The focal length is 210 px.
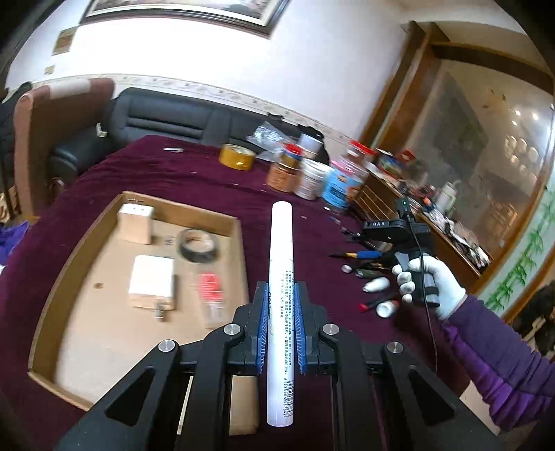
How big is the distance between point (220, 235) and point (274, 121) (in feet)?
4.822

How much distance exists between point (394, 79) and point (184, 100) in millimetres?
1731

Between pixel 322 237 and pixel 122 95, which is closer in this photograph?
pixel 322 237

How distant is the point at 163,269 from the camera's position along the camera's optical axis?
0.218m

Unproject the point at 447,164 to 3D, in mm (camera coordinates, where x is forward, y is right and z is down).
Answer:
(1025, 1119, -465)

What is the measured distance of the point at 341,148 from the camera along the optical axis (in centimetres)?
191.8

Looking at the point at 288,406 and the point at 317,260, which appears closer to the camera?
the point at 288,406

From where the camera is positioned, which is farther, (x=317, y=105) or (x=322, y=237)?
(x=317, y=105)

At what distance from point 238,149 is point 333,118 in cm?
147.1

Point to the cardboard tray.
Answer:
(69, 263)

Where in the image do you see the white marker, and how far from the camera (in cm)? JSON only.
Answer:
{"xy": [282, 277], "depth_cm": 11.7}

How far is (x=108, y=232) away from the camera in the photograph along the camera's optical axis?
0.238 metres

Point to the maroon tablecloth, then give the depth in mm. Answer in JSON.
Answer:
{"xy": [222, 180], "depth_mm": 519}

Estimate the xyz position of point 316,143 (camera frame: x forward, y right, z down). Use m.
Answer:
(0.665, 0.129, -0.306)

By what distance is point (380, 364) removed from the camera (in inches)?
2.44

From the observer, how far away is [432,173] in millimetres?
1155

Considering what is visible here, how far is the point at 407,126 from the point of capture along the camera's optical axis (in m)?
1.337

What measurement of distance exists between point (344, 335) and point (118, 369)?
0.203m

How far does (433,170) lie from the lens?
3.756 feet

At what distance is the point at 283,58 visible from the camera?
50.99 inches
